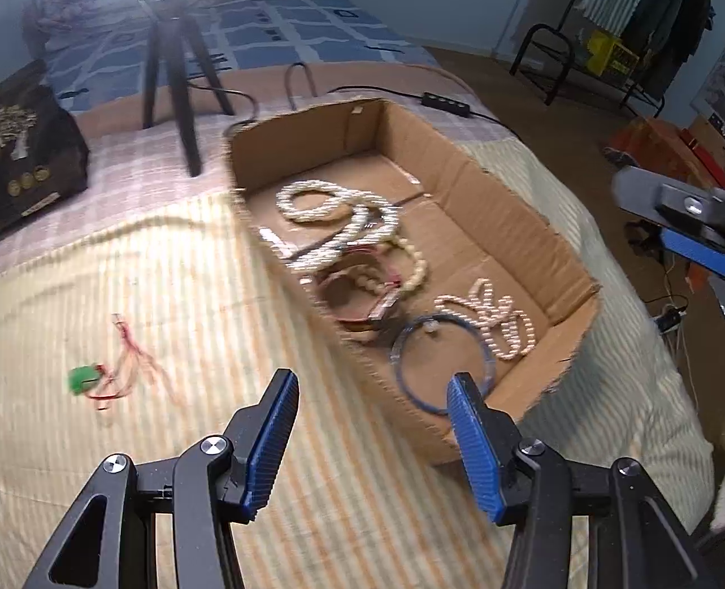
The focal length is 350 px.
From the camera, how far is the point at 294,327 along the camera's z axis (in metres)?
0.227

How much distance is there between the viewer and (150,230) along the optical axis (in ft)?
0.792

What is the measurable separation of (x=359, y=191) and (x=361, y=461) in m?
0.198

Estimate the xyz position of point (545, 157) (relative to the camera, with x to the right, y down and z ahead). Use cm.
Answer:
(68.1, -51.0, 109.8)

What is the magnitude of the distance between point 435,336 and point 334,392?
0.079 metres

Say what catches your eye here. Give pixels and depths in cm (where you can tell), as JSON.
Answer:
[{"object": "black tripod", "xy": [172, 75], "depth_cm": 23.2}, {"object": "red cord", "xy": [111, 396]}, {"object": "striped yellow bedspread", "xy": [87, 284], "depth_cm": 20.9}]

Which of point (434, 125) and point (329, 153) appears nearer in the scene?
point (329, 153)

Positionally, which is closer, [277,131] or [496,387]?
[496,387]

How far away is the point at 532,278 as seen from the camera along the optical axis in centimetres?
26.1

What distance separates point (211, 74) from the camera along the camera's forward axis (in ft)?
0.960

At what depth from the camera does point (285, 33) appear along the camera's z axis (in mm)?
560

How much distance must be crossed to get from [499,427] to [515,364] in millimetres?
169

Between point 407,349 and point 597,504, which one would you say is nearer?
point 597,504

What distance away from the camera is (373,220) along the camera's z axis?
27.8cm

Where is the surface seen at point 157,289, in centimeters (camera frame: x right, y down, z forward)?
(-14.8, -0.3, 22.1)

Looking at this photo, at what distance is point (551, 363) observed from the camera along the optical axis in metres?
0.191

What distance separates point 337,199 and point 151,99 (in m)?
0.259

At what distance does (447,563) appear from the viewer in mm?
162
